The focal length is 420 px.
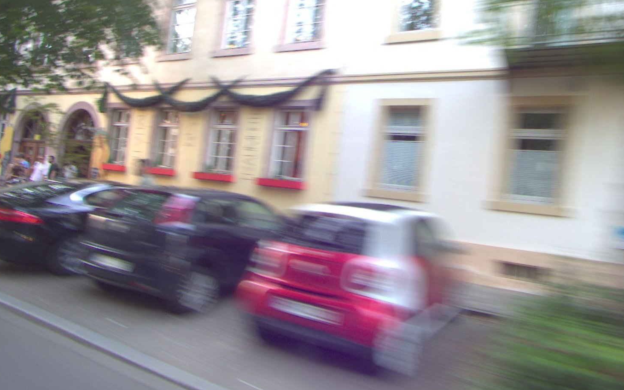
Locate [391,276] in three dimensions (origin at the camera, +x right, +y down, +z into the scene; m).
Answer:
(0.72, 0.71, 3.74)

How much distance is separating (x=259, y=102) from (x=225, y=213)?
630cm

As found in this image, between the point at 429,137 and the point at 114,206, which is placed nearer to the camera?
the point at 114,206

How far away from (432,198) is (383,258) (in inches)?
225

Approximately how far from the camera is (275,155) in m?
11.7

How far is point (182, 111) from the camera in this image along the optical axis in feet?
42.9

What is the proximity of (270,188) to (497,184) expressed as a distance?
18.9 ft

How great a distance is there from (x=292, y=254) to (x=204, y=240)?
1.57 m

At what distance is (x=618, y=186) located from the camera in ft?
24.4

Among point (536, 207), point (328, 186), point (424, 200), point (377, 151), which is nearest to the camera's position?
point (536, 207)

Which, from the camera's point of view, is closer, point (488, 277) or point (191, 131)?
point (488, 277)

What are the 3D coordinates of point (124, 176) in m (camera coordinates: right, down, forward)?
(-6.33, -0.61, 14.74)

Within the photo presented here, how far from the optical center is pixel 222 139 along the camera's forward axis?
1346cm

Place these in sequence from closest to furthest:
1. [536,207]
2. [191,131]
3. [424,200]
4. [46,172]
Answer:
[536,207]
[424,200]
[191,131]
[46,172]

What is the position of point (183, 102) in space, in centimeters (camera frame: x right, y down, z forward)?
(-400, -277, 1354)

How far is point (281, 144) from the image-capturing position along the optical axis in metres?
12.1

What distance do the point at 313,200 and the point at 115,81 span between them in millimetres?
9213

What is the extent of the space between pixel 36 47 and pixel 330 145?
615cm

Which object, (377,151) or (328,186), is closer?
(377,151)

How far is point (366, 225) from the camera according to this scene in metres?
4.04

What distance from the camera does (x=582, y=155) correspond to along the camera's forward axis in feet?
25.6

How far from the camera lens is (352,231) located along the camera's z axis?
4031 mm

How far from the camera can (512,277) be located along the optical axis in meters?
8.32
